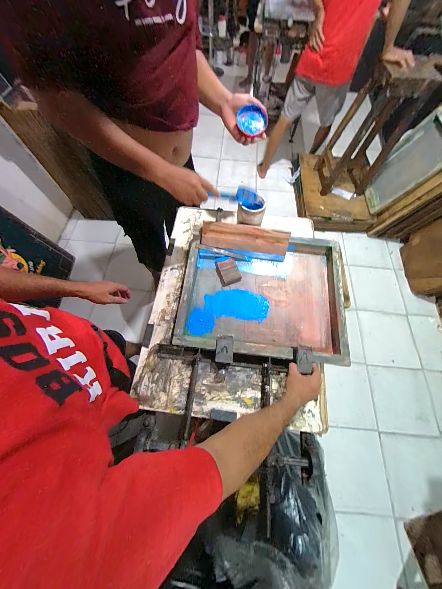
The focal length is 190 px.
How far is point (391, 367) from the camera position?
1343 mm

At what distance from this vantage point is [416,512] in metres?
1.062

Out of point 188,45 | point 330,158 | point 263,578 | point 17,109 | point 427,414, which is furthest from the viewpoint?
point 330,158

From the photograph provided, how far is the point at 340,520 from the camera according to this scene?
3.399ft

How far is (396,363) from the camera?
4.435ft

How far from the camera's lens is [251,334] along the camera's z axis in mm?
663

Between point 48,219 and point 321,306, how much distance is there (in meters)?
2.123

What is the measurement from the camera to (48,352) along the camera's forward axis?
28.8cm

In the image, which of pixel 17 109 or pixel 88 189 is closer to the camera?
pixel 17 109

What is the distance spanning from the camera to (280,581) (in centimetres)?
61.7

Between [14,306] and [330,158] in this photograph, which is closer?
[14,306]

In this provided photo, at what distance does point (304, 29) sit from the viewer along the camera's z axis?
1.708 meters

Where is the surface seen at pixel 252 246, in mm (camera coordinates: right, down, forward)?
(120, -182, 737)

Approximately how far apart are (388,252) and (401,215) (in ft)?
1.027

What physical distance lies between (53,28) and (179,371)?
66.25 inches

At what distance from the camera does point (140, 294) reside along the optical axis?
58.97 inches

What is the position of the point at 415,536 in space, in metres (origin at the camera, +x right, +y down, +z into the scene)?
(1.109, 1.386, 1.107)

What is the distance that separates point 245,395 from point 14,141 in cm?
202.4

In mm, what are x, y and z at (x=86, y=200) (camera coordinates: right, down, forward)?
(-1142, -796, 1638)

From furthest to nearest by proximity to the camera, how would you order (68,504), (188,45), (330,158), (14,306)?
(330,158), (188,45), (14,306), (68,504)

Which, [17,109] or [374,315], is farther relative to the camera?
[374,315]

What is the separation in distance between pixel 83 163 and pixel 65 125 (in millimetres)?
228

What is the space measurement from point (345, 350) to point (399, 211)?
161.5 cm
